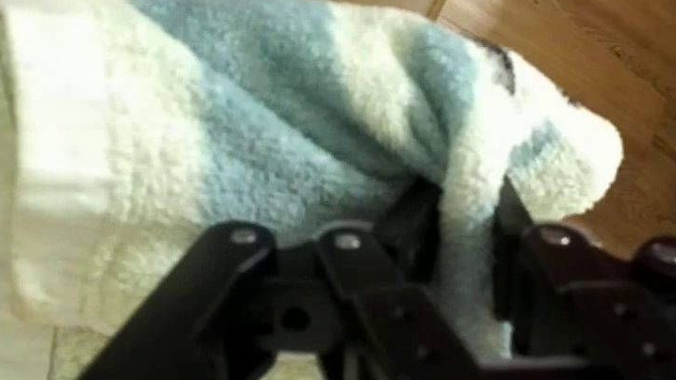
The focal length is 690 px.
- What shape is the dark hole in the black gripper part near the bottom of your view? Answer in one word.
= Round
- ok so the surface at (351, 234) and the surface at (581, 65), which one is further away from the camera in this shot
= surface at (581, 65)
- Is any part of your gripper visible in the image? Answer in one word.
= Yes
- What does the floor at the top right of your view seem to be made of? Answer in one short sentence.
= It seems to be made of wood.
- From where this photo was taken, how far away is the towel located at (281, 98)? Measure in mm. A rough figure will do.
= 149
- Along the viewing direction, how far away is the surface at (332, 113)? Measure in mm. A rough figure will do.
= 150
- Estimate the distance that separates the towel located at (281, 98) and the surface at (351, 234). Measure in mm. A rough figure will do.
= 37
